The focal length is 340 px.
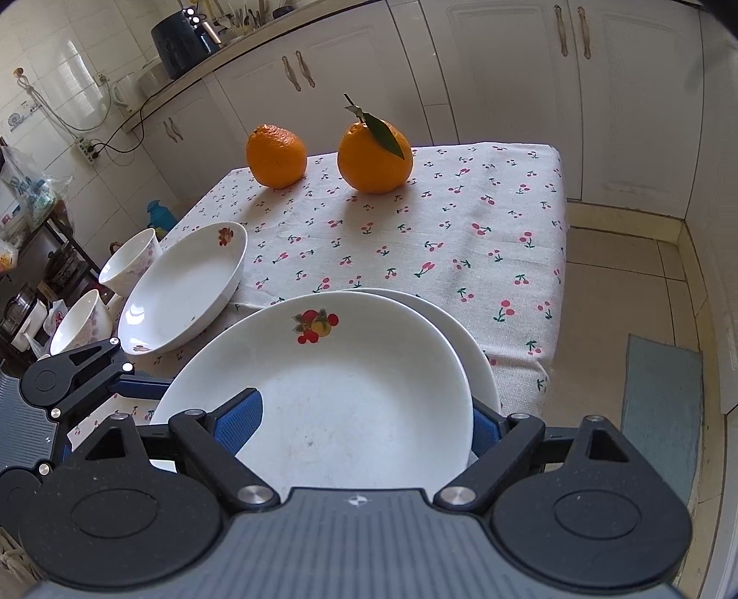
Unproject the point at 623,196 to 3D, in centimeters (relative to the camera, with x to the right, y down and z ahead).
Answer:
(80.2, -36.4, 75.8)

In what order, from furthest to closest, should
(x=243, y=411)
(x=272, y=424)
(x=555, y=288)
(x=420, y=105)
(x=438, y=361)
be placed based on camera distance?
(x=420, y=105)
(x=555, y=288)
(x=272, y=424)
(x=438, y=361)
(x=243, y=411)

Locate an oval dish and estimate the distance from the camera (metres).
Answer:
(184,295), 0.362 metres

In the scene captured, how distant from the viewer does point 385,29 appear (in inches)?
27.56

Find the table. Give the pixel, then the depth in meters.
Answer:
(415, 240), 0.291 meters

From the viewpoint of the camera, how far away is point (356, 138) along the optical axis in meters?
0.309

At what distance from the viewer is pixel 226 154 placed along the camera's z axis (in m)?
1.376

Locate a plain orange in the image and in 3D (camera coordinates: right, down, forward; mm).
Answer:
(276,155), at (-107, -210, 406)

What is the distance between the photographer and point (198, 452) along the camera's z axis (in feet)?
0.229

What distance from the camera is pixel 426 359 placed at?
0.146 metres

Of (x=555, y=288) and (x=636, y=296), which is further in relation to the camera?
(x=636, y=296)

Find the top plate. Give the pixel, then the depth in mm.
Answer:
(351, 383), 175 mm

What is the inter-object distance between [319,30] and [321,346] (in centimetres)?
105.1

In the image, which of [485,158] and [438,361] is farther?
[485,158]

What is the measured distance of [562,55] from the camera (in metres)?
0.548

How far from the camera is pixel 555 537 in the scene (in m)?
0.041

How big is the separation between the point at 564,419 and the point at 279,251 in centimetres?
67.6

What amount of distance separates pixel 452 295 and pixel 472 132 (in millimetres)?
873

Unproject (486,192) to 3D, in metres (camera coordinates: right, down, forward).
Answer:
(0.125, -0.120, 0.301)

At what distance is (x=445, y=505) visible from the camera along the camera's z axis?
0.182 ft

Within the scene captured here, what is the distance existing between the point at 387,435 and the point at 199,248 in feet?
1.118
